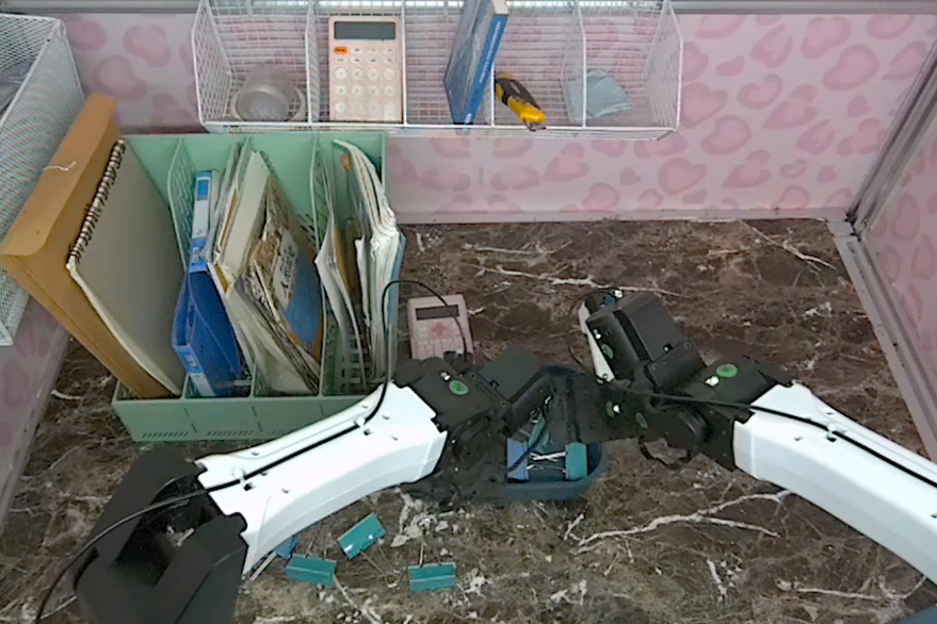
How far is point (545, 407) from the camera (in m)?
0.705
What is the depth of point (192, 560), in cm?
44.9
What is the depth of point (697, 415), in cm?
60.3
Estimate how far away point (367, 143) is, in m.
0.956
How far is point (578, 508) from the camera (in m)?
0.935
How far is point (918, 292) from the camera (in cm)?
115.3
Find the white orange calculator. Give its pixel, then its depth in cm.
(366, 52), 95.5 cm
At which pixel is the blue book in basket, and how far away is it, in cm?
(483, 20), 86.9 cm
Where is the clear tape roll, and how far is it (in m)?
(256, 99), 0.978 m
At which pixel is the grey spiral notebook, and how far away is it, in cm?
(131, 273), 86.6 cm
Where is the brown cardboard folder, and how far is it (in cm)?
(37, 252), 75.0 cm
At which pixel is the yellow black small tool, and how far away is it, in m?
(527, 110), 0.941 m
